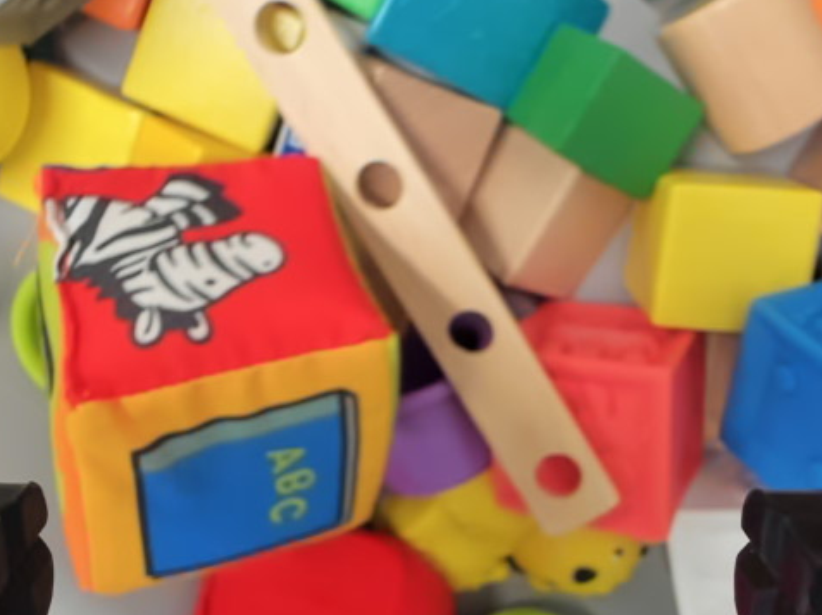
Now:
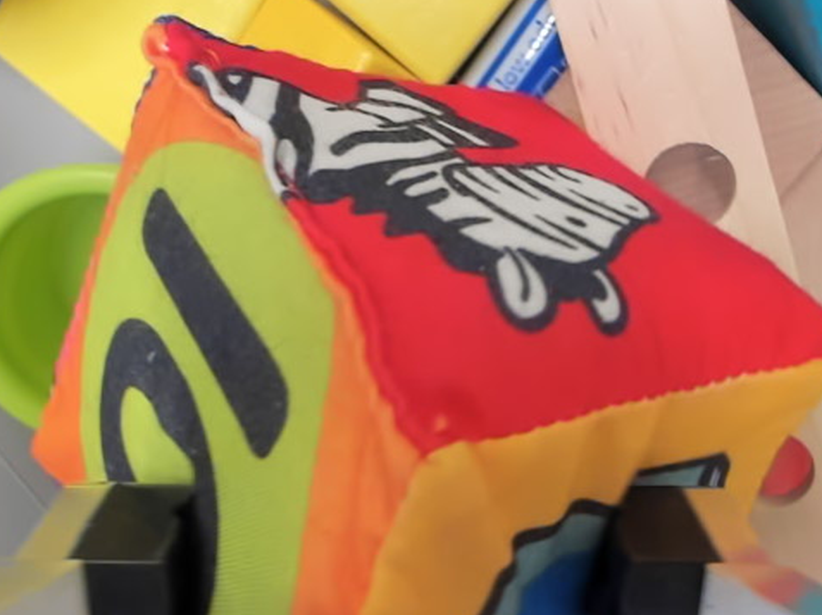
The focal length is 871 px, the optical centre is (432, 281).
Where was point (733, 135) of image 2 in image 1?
[390, 149]
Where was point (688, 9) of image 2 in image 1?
[348, 88]
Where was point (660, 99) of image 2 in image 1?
[349, 139]
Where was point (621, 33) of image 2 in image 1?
[319, 109]
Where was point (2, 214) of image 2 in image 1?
[26, 288]
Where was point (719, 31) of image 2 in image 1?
[364, 97]
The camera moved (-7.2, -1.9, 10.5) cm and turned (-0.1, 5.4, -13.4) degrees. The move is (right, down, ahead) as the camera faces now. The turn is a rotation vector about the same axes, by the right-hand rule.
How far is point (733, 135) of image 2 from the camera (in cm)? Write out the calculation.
In image 1: (390, 149)
Lens distortion: small
Corrected for the turn = (390, 149) rotated by (0.1, -5.4, 13.4) degrees = (340, 131)
Parallax in x = 340 - 733 = -393 px
Pixels from centre = 340 - 432 = -92 px
Depth = (focal length * move right - pixels from centre * move ahead) / parallax = (871 * (-7.2) - (-92) * 10.5) / (-393) = (-6271.2 - (-966)) / (-393) = -5305.2 / (-393) = 13.5 cm
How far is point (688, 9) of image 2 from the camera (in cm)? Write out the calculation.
In image 1: (348, 88)
Lens distortion: small
Corrected for the turn = (348, 88) rotated by (0.1, -5.4, 13.4) degrees = (313, 60)
Parallax in x = 313 - 688 = -375 px
Pixels from centre = 313 - 432 = -119 px
Depth = (focal length * move right - pixels from centre * move ahead) / parallax = (871 * (-7.2) - (-119) * 10.5) / (-375) = (-6271.2 - (-1249.5)) / (-375) = -5021.7 / (-375) = 13.4 cm
